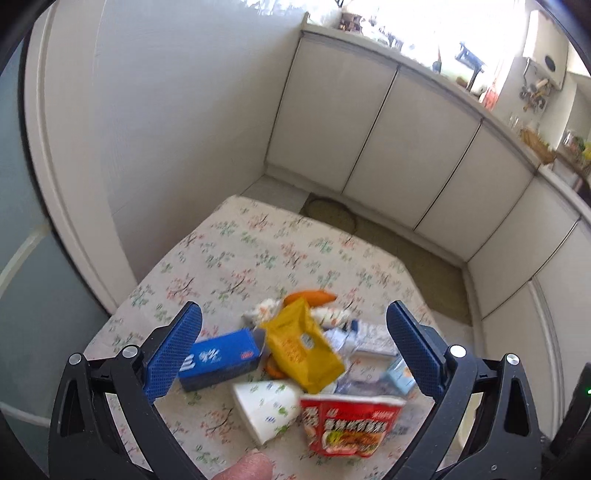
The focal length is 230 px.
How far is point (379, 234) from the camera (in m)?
1.043
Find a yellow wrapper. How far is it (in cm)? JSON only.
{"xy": [298, 345], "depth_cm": 28.0}
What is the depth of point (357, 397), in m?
0.214
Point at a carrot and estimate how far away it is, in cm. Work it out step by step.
Pixel: (314, 297)
Edges: (284, 298), (336, 298)
Span in pixels = 336 - 284 = 52 px
True span ≈ 8.5 cm
Depth = focal length × true span / span in pixels = 230 × 8.5 / 52 = 37.6 cm
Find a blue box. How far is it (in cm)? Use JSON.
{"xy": [220, 359], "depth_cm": 22.8}
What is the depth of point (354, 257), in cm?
47.8
